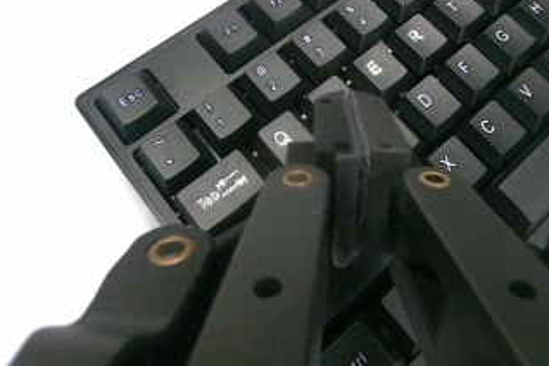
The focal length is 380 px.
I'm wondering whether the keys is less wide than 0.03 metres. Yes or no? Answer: Yes
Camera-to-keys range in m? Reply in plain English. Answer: Along the camera's viewing axis, the keys are 0.123 metres out.
